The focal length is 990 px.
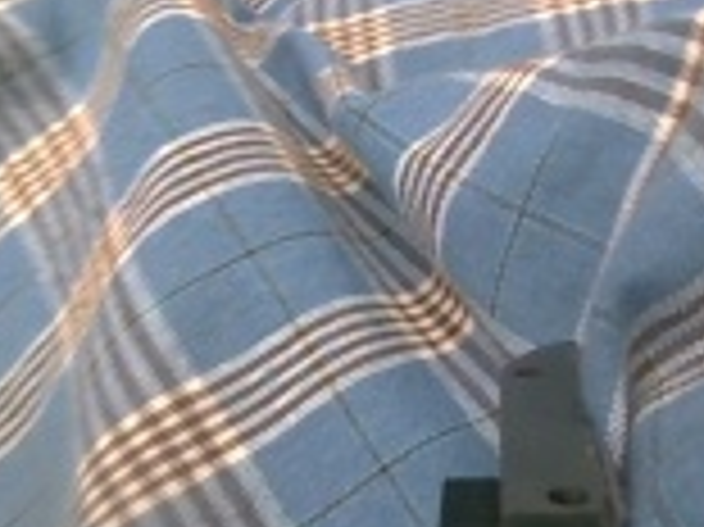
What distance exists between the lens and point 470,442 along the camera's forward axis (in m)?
0.148

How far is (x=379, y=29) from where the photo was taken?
24.4cm

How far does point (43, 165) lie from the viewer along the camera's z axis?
24.6 centimetres

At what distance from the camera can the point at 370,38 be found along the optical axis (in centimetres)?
24.3

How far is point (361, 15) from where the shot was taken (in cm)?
24.9

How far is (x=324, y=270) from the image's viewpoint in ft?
0.576

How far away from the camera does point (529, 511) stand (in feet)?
0.266

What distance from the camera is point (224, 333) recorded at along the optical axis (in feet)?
0.559
